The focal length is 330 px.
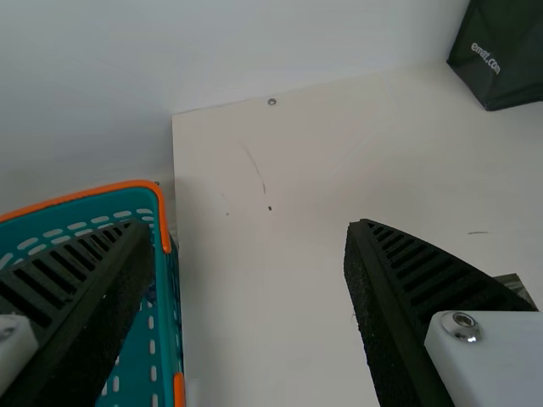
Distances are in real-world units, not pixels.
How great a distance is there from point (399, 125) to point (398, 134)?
1.8 centimetres

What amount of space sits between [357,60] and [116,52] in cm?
36.5

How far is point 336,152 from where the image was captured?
0.484 metres

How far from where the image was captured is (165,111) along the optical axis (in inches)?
21.51

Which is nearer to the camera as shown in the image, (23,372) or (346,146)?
(23,372)

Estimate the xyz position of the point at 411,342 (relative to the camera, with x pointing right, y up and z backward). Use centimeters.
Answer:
(3.0, -3.1, -7.0)

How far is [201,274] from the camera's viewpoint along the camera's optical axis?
1.330 feet

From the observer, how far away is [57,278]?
0.280 ft

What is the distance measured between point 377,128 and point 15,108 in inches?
21.30

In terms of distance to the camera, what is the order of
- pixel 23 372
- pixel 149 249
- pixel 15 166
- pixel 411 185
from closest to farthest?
pixel 23 372
pixel 149 249
pixel 411 185
pixel 15 166

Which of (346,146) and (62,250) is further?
(346,146)

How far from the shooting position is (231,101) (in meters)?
0.557

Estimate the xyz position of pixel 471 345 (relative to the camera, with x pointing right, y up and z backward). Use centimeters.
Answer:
(3.8, -2.8, -6.2)

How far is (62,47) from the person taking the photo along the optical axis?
0.430 metres

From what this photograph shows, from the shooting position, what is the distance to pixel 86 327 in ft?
0.241

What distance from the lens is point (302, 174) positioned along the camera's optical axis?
469mm

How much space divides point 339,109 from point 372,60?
0.106 meters

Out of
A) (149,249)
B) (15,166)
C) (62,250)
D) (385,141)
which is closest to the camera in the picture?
(62,250)

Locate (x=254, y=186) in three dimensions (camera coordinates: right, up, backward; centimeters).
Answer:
(-2.5, 1.7, -46.6)

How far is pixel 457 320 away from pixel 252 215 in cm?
37.9

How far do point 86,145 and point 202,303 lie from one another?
373 mm

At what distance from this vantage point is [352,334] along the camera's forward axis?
1.160ft

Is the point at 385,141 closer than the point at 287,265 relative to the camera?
No
